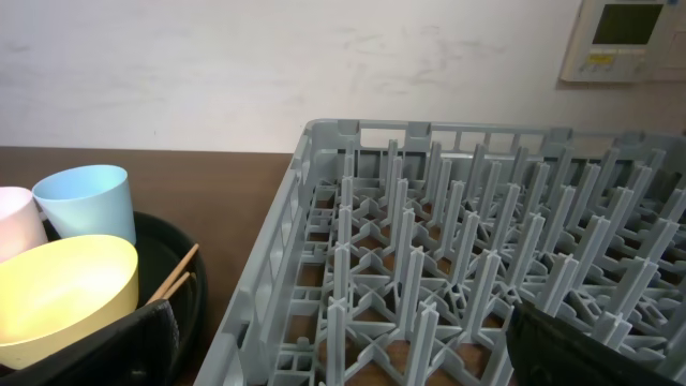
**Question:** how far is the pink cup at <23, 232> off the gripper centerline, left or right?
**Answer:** Looks like 0.277 metres to the left.

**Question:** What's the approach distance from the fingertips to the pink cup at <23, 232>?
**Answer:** Approximately 0.184 metres.

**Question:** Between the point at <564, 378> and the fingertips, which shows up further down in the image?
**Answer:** In the image, the point at <564, 378> appears further down.

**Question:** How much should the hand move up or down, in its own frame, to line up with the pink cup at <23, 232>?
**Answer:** Move the gripper 0.085 metres down.

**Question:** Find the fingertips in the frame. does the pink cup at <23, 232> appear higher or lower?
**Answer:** The pink cup at <23, 232> is higher in the frame.

